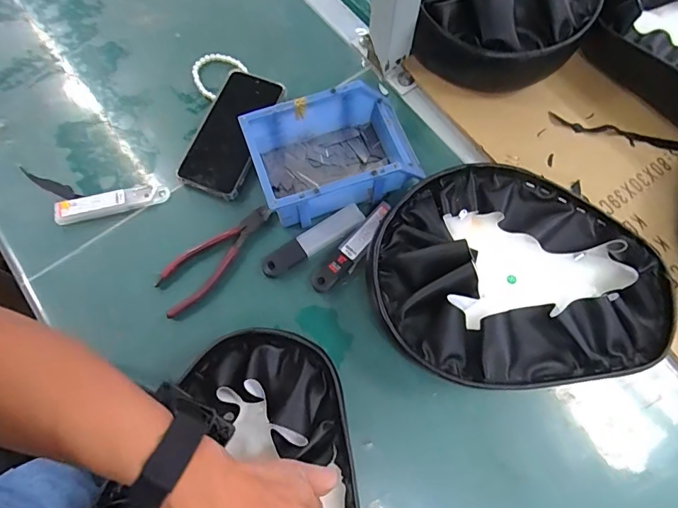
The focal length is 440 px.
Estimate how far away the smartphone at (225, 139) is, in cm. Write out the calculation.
Edge pixels: (260, 77), (203, 190)
Actual span across the line of sight ≈ 15.4 cm
Apparent span = √((260 - 203)² + (190 - 77)²) = 127 px
Depth = focal length · actual span / apparent span = 440 · 15.4 / 127 = 53.4 cm
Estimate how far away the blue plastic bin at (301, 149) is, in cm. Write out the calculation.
Edge pixels: (258, 181), (403, 127)
Actual span across the line of sight ≈ 17.2 cm
Apparent span = √((403 - 258)² + (181 - 127)²) = 155 px
Depth = focal length · actual span / apparent span = 440 · 17.2 / 155 = 48.8 cm
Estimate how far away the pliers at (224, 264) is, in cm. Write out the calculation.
Edge pixels: (157, 286), (261, 206)
Actual span across the line of sight ≈ 14.6 cm
Apparent span = √((261 - 157)² + (286 - 206)²) = 131 px
Depth = focal length · actual span / apparent span = 440 · 14.6 / 131 = 49.0 cm
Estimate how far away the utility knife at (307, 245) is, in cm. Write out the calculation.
Edge pixels: (263, 272), (361, 211)
Actual span across the line of sight ≈ 13.0 cm
Apparent span = √((361 - 263)² + (272 - 211)²) = 115 px
Depth = focal length · actual span / apparent span = 440 · 13.0 / 115 = 49.7 cm
